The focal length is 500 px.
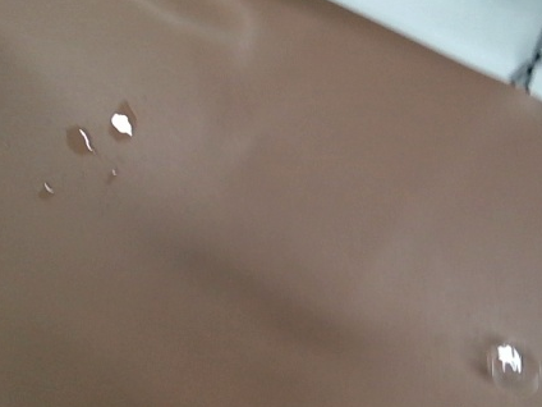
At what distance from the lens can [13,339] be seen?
67.9 centimetres

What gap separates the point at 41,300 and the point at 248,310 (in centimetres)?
28.6

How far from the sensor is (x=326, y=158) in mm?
614

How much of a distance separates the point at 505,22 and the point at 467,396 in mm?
451

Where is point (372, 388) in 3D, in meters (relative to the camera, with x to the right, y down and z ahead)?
(0.116, 0.212, 0.545)

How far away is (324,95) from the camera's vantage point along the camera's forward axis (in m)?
0.630

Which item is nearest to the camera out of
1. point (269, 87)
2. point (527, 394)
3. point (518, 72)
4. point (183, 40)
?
point (527, 394)

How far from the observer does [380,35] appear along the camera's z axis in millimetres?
624

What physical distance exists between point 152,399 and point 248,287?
0.183 m

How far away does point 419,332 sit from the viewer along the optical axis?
54.4 cm

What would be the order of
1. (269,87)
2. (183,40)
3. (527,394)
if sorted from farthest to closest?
(183,40)
(269,87)
(527,394)

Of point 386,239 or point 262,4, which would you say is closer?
point 386,239

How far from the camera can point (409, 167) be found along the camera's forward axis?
0.584 meters

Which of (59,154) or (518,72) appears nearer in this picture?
(518,72)

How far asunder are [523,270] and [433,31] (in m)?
0.317

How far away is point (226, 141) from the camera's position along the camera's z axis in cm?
65.4

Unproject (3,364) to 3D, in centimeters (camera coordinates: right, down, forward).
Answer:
(-35.1, 21.3, 67.5)

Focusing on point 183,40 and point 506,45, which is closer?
point 506,45

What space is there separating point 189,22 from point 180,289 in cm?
35.9

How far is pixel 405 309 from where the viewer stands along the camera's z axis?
21.79 inches

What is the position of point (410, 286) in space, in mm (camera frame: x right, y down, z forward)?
(163, 96, 557)

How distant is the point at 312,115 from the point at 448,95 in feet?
0.548

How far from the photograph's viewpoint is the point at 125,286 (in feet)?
2.140
